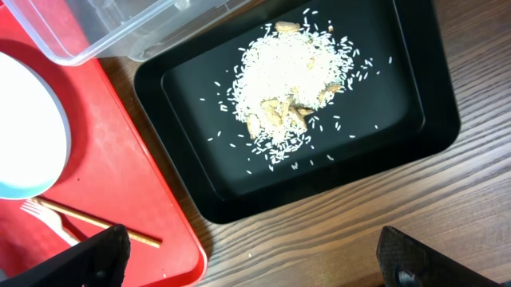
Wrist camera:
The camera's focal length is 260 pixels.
(1) How far do the fingertips need to slide left or right to match up with the white plate at [34, 123]? Tell me briefly.
Solution: Just about 26.3 cm left.
(2) How far is the white plate at [34, 123] from me, looking through this camera? Tell me briefly.
Solution: Maybe 30.7 cm.
